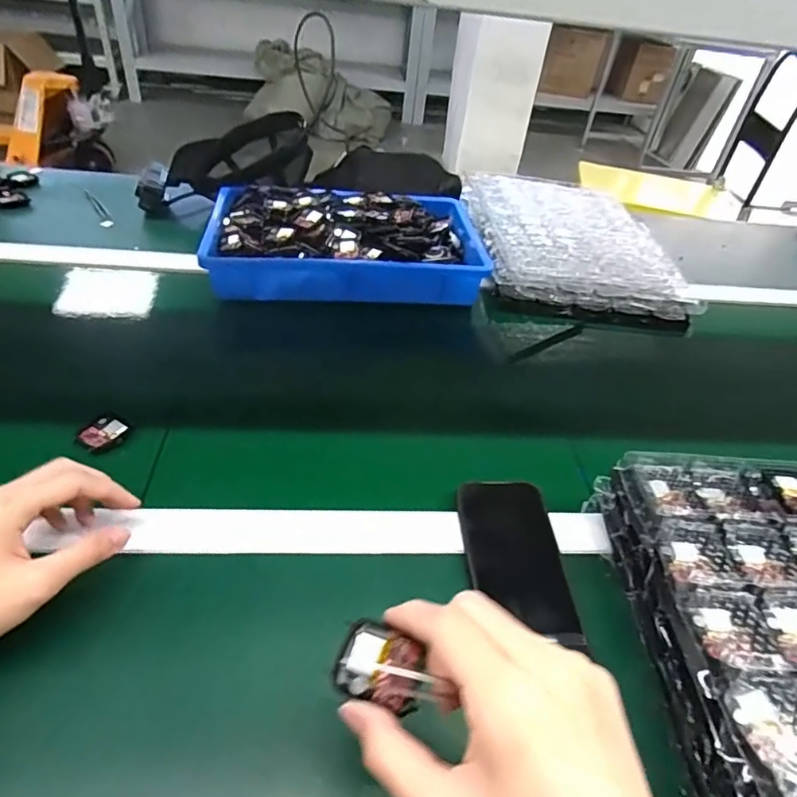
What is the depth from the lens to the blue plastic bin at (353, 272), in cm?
77.2
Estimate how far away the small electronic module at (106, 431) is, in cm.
51.1
